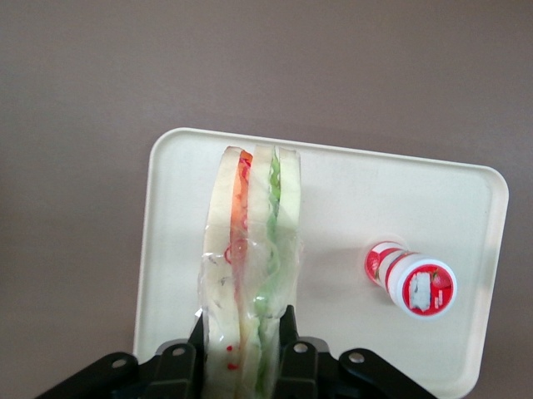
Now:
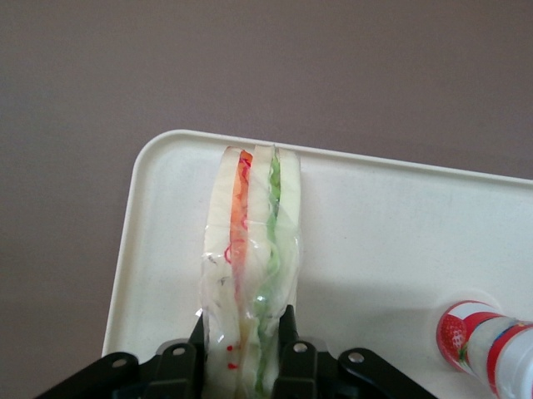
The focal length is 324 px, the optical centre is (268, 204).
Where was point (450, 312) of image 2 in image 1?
[373, 249]
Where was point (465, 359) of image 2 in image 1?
[378, 277]
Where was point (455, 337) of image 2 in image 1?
[373, 264]
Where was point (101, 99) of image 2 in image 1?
[119, 102]
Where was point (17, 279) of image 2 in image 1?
[70, 238]
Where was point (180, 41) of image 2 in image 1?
[177, 55]
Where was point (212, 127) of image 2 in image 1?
[206, 123]
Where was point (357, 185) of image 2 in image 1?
[312, 164]
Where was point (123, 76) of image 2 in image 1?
[135, 83]
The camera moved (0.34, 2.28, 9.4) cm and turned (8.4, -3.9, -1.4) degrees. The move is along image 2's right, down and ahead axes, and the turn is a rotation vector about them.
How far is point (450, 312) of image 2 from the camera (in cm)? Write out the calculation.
Match in image 1: (373, 249)
Lens distortion: small
Corrected for the turn = (373, 249) rotated by (-8.4, 3.9, 1.4) degrees = (400, 304)
Shift in x = 400 - 450 = -50 px
Pixels from centre = 400 - 268 = 132 px
Depth = (focal length × move right - pixels from centre × move ahead) / shift = (324 × 0.34 - 132 × 9.4) / (-50) = (110.16 - 1240.8) / (-50) = -1130.64 / (-50) = 22.6 cm
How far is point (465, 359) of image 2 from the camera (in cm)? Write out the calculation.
Match in image 1: (378, 277)
Lens distortion: small
Corrected for the turn = (378, 277) rotated by (-8.4, 3.9, 1.4) degrees = (407, 335)
Shift in x = 407 - 465 = -58 px
Pixels from centre = 407 - 268 = 139 px
Depth = (focal length × move right - pixels from centre × move ahead) / shift = (324 × 0.34 - 139 × 9.4) / (-58) = (110.16 - 1306.6) / (-58) = -1196.44 / (-58) = 20.6 cm
